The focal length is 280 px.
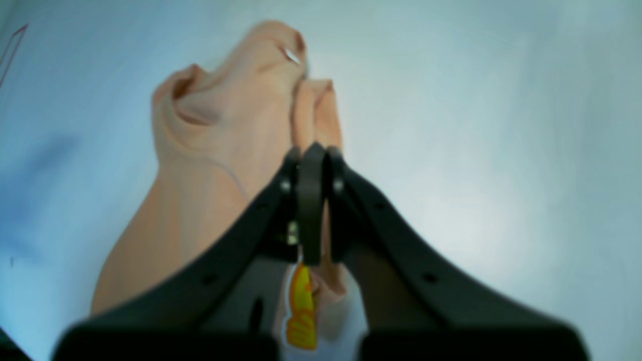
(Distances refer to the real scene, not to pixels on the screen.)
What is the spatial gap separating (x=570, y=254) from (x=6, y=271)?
0.550 metres

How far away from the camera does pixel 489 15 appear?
0.203 m

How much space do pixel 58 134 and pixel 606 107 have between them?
54.4 centimetres

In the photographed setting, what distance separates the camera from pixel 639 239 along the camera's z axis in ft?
0.485

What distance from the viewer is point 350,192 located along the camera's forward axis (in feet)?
0.302

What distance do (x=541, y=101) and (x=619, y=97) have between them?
4.1 centimetres

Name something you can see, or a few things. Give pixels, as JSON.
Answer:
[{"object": "T-shirt", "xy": [221, 131]}, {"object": "label", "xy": [302, 305]}]

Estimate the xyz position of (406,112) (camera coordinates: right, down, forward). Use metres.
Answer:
(0.063, -0.051, 0.206)

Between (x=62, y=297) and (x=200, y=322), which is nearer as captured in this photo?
(x=200, y=322)

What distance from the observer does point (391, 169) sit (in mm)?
199

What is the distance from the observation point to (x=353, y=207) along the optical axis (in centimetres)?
8.7

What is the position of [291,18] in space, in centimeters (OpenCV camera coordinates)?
(-2.9, -15.5, 26.2)

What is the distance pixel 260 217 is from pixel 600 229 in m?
0.192

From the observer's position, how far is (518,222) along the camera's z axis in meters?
0.167

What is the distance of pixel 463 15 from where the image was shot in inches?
8.25

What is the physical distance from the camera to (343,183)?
9.5 cm

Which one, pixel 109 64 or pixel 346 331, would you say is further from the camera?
pixel 109 64
